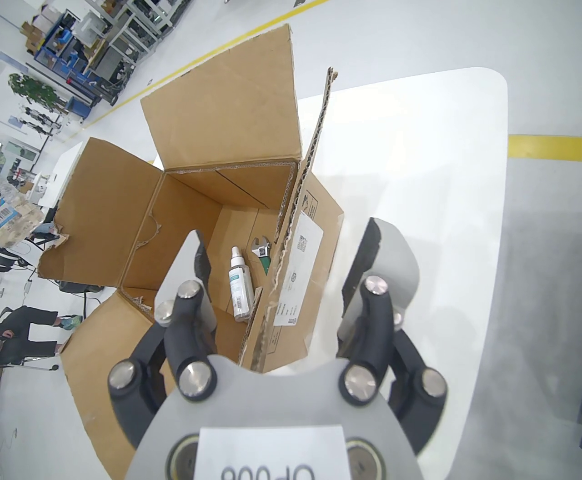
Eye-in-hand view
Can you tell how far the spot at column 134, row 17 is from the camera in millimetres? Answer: It's roughly 3552 millimetres from the lens.
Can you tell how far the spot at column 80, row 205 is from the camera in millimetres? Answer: It's roughly 315 millimetres from the lens.
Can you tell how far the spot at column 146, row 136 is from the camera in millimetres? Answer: It's roughly 2622 millimetres from the lens.
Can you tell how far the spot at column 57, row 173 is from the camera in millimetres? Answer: It's roughly 1807 millimetres from the lens.
